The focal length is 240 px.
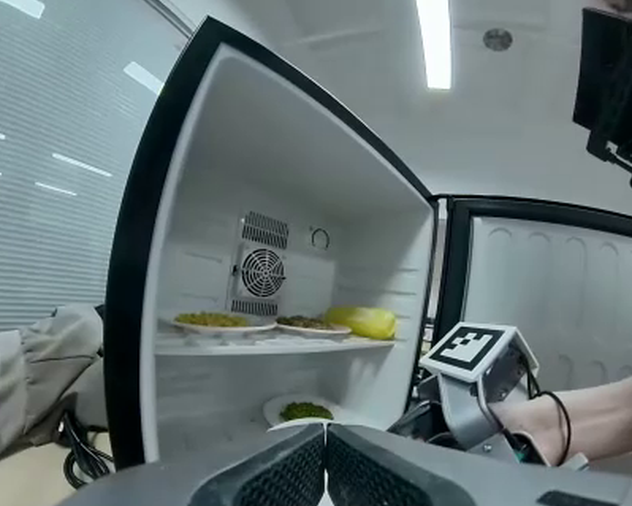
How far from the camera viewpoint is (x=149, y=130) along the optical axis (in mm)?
130

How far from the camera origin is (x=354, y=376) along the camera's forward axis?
0.413 metres

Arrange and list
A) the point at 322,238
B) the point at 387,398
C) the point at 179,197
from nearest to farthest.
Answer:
the point at 179,197, the point at 387,398, the point at 322,238

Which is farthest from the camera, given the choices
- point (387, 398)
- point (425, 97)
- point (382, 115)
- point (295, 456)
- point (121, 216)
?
point (382, 115)

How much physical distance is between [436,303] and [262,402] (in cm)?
35.5

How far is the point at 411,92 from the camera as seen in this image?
107.93 inches

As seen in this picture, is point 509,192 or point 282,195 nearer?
point 282,195

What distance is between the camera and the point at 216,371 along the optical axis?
33.3 cm

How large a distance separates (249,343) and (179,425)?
8.16 inches

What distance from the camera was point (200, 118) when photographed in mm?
227

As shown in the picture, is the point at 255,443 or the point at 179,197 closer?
the point at 255,443

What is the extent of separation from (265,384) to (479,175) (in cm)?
300.9

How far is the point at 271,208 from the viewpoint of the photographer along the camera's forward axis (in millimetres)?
423

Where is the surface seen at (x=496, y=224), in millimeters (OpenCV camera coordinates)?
(281, -56, 329)

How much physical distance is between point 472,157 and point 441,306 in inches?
114.86

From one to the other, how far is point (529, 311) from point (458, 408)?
269 mm

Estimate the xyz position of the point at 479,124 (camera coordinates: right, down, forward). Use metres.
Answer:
(1.899, -1.615, 2.462)

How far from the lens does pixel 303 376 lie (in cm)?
44.3

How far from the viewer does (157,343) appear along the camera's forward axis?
0.544 ft

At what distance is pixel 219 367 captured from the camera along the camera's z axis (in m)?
0.338

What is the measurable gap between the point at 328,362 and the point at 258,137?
1.365 feet

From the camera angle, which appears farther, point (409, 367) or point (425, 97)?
point (425, 97)

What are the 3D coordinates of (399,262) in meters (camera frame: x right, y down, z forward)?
(0.148, 0.014, 0.410)
